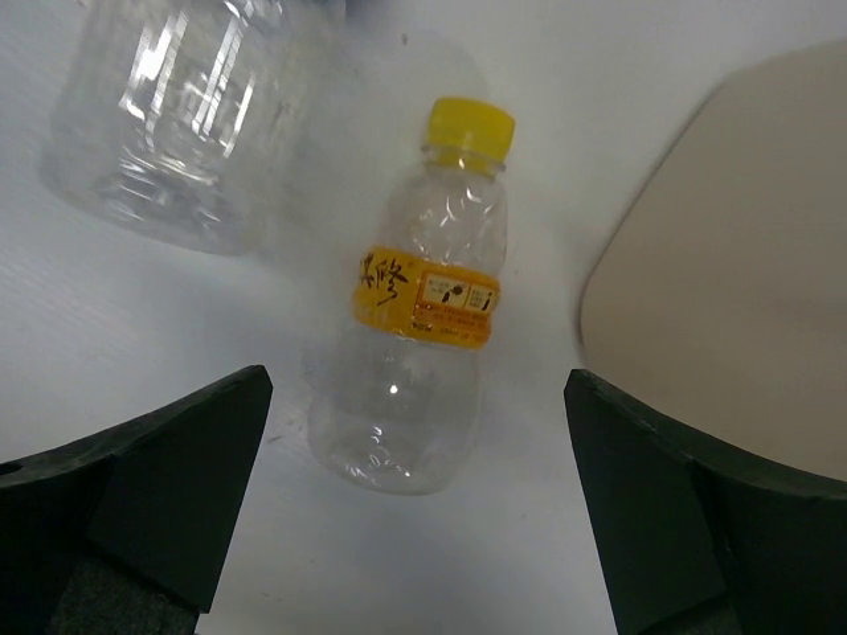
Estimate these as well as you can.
Prompt: How big is the bottle located at column 392, row 416 along its longest side?
Response: It comes to about 18.7 cm.

Prompt: Camera distance of the bottle located at column 392, row 416?
Response: 25.2 cm or so.

Prompt: Is the breadth of the bottle located at column 392, row 416 smaller than 9.7 cm? Return a boolean.
Response: true

